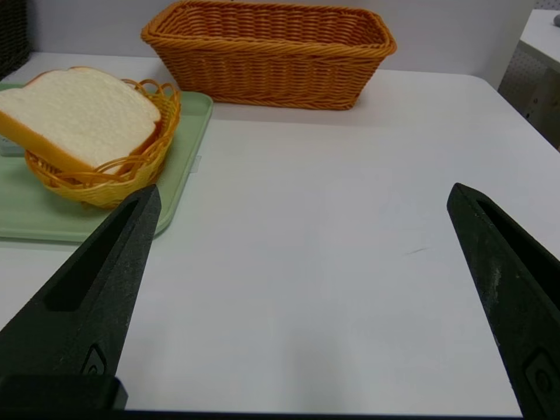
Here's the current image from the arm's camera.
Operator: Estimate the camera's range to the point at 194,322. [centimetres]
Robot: 23.5 centimetres.
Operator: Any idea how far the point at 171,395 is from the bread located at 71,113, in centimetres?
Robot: 23.0 centimetres.
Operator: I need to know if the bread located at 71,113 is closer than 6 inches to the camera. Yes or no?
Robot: No.
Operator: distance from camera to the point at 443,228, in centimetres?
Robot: 31.5 centimetres.
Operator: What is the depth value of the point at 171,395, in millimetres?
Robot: 200 millimetres.
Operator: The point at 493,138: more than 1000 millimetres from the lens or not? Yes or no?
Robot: No.
